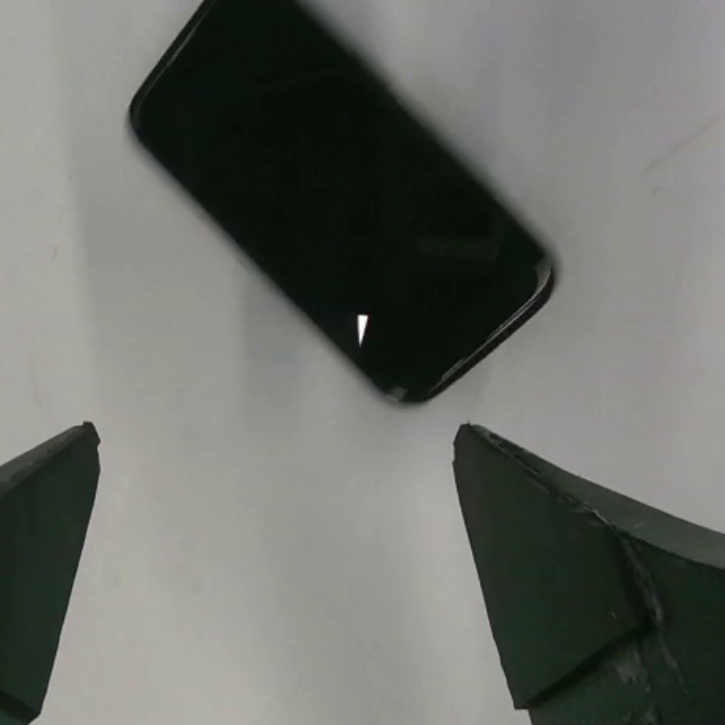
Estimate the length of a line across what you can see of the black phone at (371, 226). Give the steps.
Real span ≈ 15.8 cm
Opposite edges: (181, 32), (492, 349)
Span in pixels = √((492 − 181)² + (349 − 32)²) = 444 px
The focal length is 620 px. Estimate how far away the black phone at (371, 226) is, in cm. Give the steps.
Depth = focal length × real span / span in pixels = 620 × 15.8 / 444 = 22.1 cm
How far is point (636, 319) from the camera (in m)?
0.208
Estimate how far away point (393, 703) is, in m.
0.261
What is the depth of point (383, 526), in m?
0.246
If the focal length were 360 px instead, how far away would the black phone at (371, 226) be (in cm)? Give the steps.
Depth = focal length × real span / span in pixels = 360 × 15.8 / 444 = 12.8 cm
